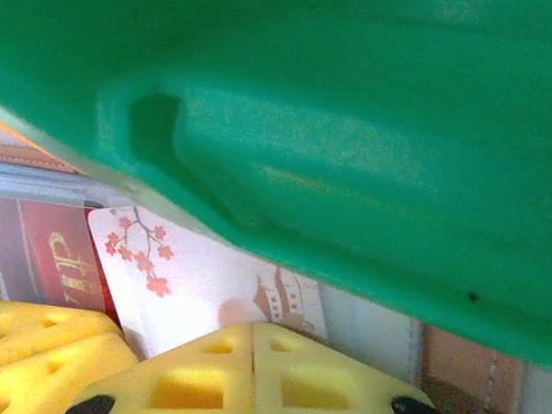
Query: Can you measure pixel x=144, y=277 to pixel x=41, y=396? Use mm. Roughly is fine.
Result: Straight line: 31 mm.
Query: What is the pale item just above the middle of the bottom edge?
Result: A card with blossoms and a pagoda
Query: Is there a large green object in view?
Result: Yes, there is.
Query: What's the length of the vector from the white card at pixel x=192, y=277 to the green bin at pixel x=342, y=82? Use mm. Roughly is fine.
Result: Best guess: 72 mm.
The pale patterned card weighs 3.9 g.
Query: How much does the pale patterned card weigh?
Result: 3.9 g
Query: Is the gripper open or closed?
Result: It looks closed.
